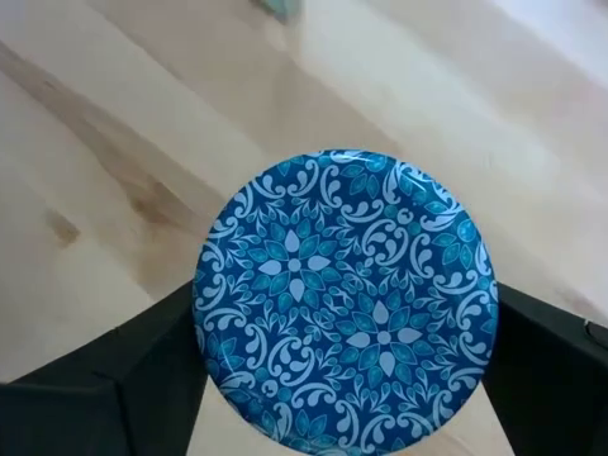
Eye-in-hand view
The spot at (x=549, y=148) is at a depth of 0.196 m.
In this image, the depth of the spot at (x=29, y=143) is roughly 0.207 m.
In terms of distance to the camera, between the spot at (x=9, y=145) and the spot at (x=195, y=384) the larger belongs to the spot at (x=9, y=145).
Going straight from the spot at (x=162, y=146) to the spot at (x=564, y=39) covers 0.206 m.
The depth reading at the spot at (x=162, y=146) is 0.205 m.
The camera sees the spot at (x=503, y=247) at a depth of 0.192 m.
